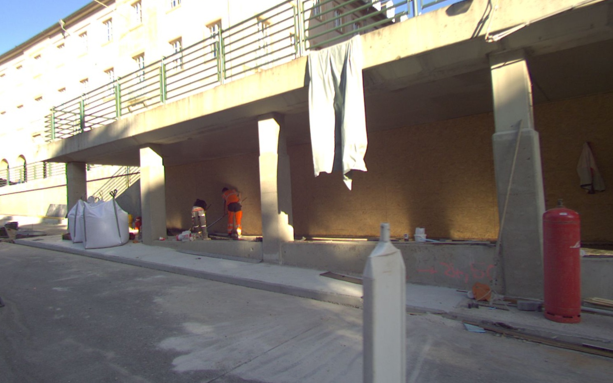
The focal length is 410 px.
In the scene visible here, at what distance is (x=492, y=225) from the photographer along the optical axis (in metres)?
9.32

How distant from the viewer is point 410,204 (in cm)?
1037

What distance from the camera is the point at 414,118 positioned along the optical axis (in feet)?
31.6

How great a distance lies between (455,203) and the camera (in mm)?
9765

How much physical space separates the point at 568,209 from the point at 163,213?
28.1 ft

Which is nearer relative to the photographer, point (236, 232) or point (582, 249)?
point (582, 249)

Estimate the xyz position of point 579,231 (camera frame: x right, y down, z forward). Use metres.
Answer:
(2.67, 0.38, 4.31)

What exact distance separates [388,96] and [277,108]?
2.04 meters

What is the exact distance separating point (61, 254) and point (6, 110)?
3574cm

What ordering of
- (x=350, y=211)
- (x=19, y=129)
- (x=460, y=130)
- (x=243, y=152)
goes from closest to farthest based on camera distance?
1. (x=460, y=130)
2. (x=350, y=211)
3. (x=243, y=152)
4. (x=19, y=129)

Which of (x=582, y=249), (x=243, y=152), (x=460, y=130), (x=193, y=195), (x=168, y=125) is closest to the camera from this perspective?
(x=582, y=249)

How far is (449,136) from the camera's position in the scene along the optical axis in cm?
986

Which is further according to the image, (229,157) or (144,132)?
(229,157)

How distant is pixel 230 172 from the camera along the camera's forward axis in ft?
45.8

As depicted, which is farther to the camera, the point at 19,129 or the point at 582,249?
the point at 19,129

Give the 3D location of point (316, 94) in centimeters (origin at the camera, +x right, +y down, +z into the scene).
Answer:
(14, -146, 631)

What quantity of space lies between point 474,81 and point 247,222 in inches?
333

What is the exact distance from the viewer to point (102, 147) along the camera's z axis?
10.6 m

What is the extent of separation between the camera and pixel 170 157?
1302 cm

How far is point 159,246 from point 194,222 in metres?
2.79

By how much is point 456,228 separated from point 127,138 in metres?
8.12

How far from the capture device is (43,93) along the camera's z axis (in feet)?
109

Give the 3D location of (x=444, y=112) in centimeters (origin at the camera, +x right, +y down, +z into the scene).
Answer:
(299, -168, 924)
